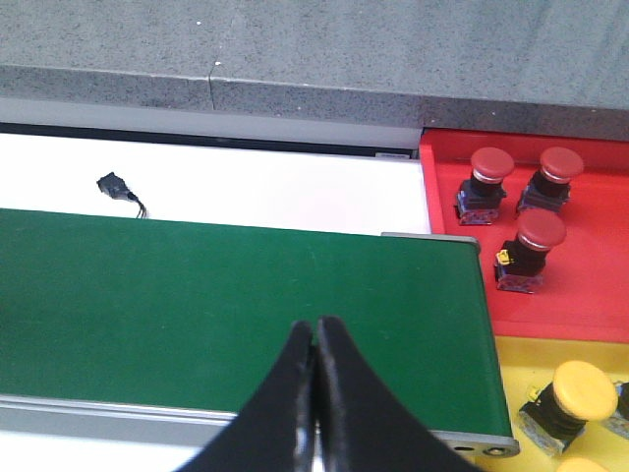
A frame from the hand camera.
[request] How much is the distance from the red button at (541, 226) to the red tray at (582, 300) in m? Number only.
[reply] 0.097
[request] will need to grip the yellow button at (586, 393), how wide is it
Use m. Number only.
[reply] 0.038
[request] So which is further, the red button at (541, 226) or the small black connector at (110, 184)?
[reply] small black connector
[request] Depth to the yellow tray at (529, 361), please. Use m. Number only.
[reply] 0.387
[request] Between the red tray at (582, 300) and the yellow button at (586, 393), which is further from where the shot was taken?
[reply] red tray
